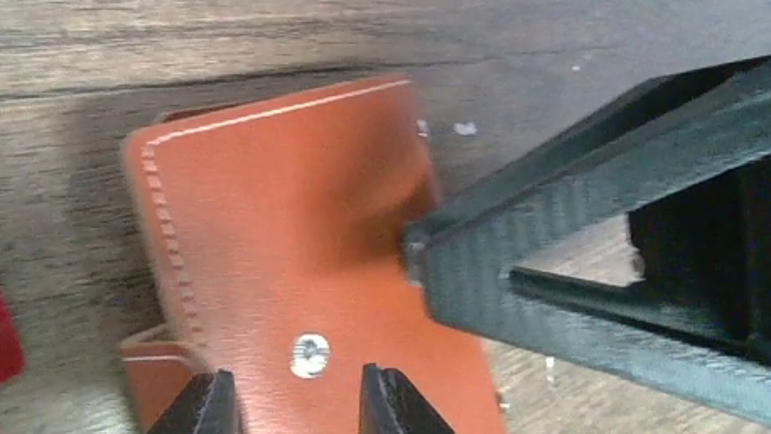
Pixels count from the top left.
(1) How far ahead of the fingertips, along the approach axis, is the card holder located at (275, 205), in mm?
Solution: 49mm.
